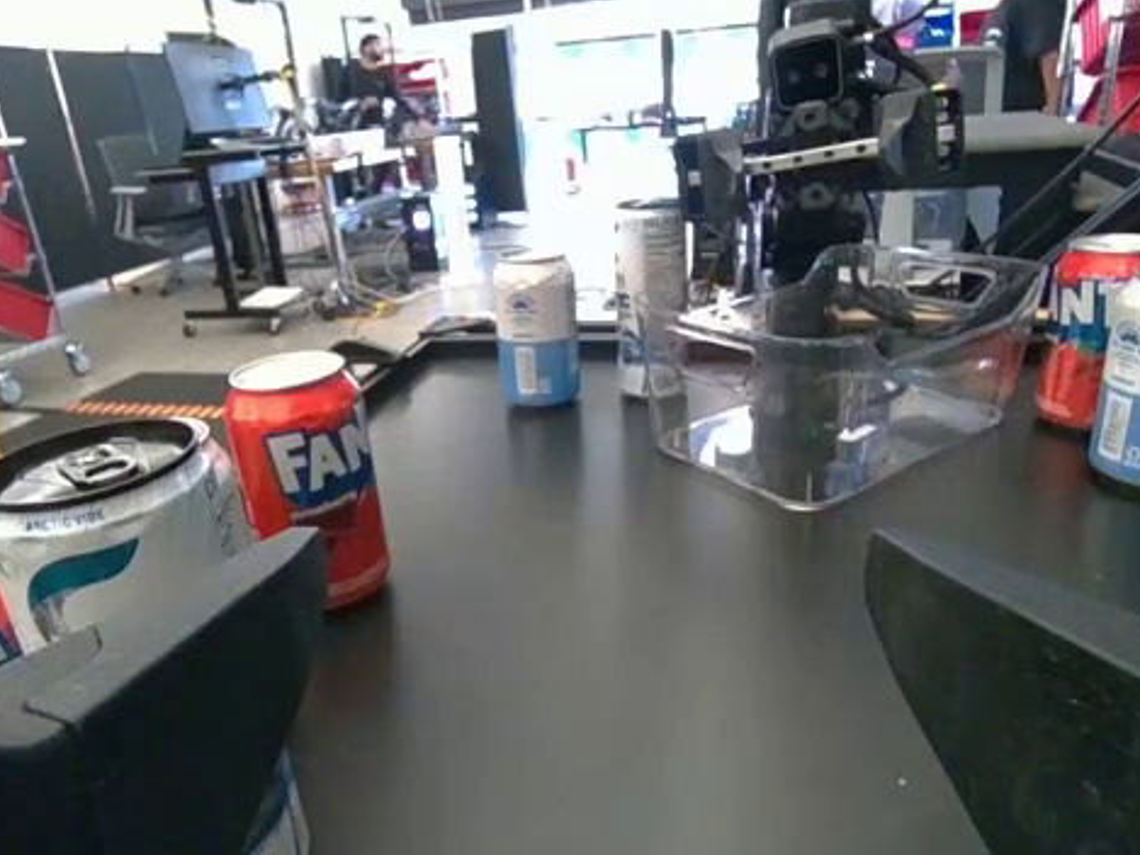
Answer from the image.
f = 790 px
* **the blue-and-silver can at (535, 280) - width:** 65 millimeters
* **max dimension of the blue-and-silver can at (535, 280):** 125 millimeters
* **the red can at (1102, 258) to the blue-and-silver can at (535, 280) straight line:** 380 millimeters
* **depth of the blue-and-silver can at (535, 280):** 612 millimeters
